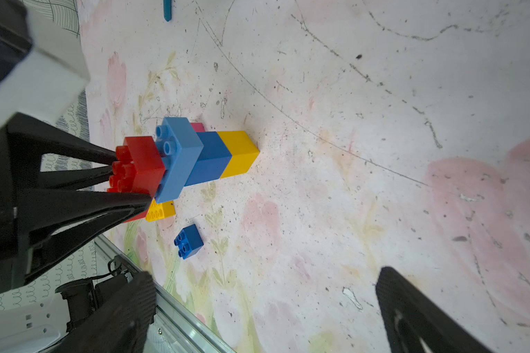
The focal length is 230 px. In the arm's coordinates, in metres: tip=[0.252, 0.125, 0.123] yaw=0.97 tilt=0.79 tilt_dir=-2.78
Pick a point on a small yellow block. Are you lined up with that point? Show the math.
Small yellow block: at (243, 150)
Where the gripper would land if lowered straight down: (357, 215)
Offset right in the image: about -0.103 m
Offset up in the image: about 0.046 m
Image right, in the arm's axes = (cos(yaw), sin(yaw)) = (cos(0.97), sin(0.97)) = (0.565, 0.825)
Image up, in the arm's axes = (-sin(yaw), cos(yaw)) = (-0.825, 0.565)
Move = offset right * image right + offset up * image up = -0.103 * (0.565, 0.825) + 0.046 * (-0.825, 0.565) = (-0.096, -0.059) m
New position = tip + move = (0.252, 0.125) + (-0.096, -0.059) = (0.156, 0.066) m
Length of the move = sqrt((-0.096)^2 + (-0.059)^2) = 0.113 m
Lined up (within 0.02 m)? 0.113 >= 0.02, so no
